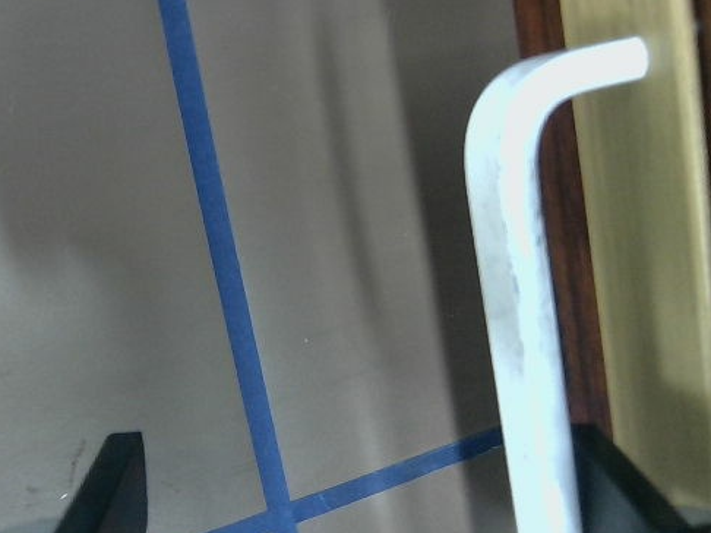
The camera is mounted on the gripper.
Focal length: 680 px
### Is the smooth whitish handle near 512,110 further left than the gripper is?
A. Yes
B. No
B

